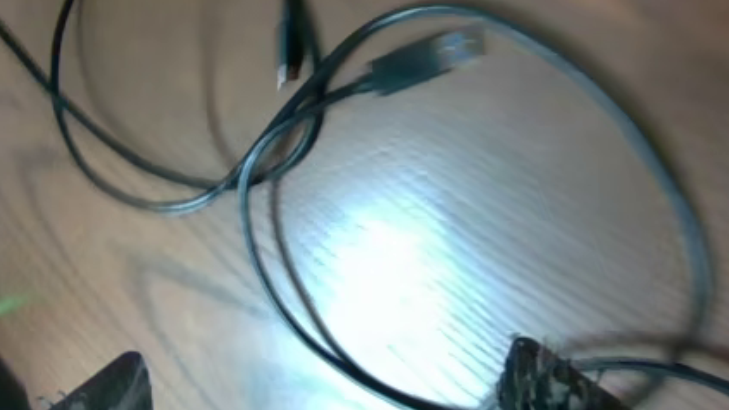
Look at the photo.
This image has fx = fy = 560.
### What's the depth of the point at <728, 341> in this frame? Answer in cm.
19.3 cm

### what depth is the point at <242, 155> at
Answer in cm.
26.2 cm

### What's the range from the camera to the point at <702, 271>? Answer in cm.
19.3 cm

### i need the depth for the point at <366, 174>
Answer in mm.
237 mm

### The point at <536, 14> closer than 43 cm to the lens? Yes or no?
yes

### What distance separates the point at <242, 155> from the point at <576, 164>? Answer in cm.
14.5 cm

